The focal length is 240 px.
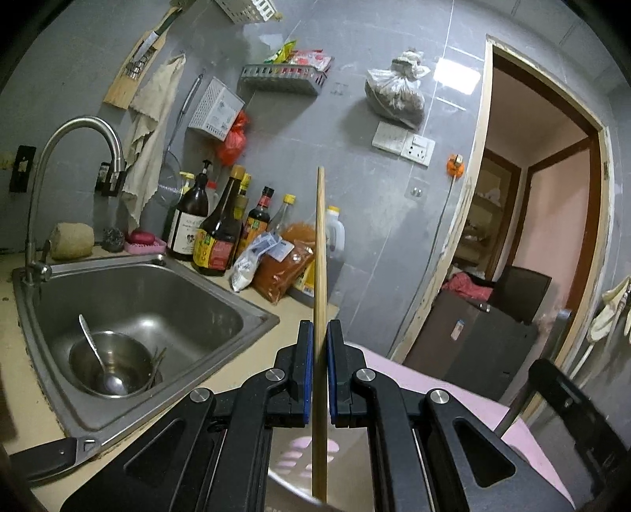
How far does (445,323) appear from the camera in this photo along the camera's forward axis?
1.16m

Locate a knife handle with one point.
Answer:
(47,457)

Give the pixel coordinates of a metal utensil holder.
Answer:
(292, 477)

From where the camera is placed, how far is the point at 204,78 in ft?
1.50

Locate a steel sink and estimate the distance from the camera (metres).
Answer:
(166, 292), 0.477 metres

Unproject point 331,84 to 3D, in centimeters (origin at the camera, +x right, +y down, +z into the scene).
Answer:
(4.5, -58.0, 61.6)

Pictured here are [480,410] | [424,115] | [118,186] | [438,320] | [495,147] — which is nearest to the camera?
[480,410]

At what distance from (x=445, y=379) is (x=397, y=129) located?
3.531ft

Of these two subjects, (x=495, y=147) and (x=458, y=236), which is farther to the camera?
(x=495, y=147)

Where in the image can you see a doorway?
(532,221)

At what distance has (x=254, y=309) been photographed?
46.6cm

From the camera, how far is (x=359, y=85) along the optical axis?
59.6 cm

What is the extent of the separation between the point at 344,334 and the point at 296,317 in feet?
0.77

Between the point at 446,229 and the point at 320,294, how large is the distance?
23.28 inches

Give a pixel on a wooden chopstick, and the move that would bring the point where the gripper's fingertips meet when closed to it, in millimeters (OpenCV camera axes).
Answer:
[320,252], offset (3, -43, 28)

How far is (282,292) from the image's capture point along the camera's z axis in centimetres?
55.7

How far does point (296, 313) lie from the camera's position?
0.53m

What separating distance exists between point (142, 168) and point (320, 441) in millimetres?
562

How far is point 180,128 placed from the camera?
49.3 cm

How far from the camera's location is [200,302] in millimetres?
469

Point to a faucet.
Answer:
(80, 122)

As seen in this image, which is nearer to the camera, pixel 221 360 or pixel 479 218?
pixel 221 360

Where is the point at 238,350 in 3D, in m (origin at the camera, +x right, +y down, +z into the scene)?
(-0.113, 0.122, 0.320)
